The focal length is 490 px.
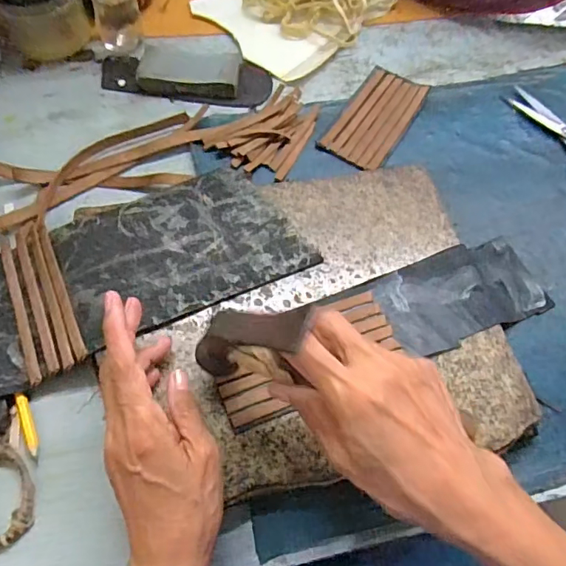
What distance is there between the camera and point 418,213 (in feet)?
1.426

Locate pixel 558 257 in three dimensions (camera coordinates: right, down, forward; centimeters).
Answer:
(25.7, -2.4, 45.3)

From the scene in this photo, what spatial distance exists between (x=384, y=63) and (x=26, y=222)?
1.356ft

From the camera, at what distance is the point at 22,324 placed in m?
0.381

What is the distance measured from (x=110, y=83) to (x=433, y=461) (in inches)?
18.96

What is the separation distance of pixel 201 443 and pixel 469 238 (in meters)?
0.312

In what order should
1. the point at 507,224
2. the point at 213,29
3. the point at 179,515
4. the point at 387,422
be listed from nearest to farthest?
the point at 387,422 < the point at 179,515 < the point at 507,224 < the point at 213,29

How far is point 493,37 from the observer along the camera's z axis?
0.581m

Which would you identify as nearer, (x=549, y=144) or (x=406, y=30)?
(x=549, y=144)

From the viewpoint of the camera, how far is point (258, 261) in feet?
1.310

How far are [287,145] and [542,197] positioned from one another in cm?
25.9

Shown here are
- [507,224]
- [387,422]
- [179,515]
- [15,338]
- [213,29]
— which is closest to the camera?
[387,422]

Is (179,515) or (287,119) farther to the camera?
(287,119)

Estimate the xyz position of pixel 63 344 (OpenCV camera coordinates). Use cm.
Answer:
(-16.5, 4.6, 36.5)

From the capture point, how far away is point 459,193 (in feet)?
1.585

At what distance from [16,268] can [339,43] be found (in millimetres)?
416

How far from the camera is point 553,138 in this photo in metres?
0.509

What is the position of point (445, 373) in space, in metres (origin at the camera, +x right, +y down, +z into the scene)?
(0.123, 0.068, 0.367)

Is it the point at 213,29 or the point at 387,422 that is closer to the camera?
the point at 387,422

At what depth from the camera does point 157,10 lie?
57.4 centimetres

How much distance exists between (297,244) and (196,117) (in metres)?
0.188

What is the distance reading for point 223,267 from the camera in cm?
39.6

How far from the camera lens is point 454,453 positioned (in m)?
0.253
